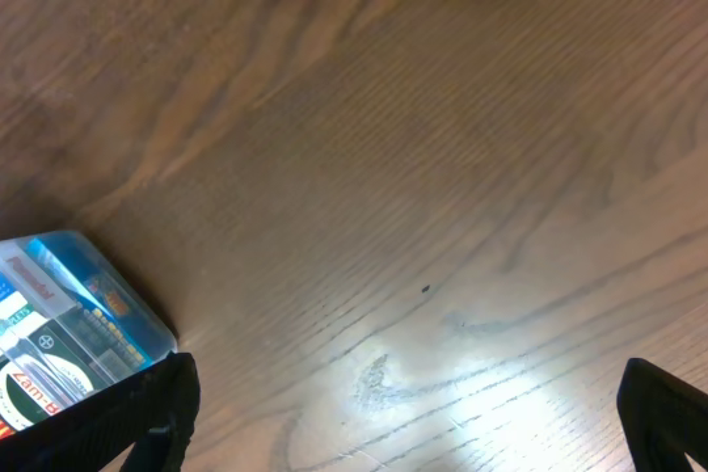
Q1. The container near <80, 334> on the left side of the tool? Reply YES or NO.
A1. YES

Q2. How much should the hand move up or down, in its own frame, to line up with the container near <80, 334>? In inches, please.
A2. 3.2 inches down

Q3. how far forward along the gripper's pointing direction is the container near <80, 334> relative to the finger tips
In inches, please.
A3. 4.8 inches

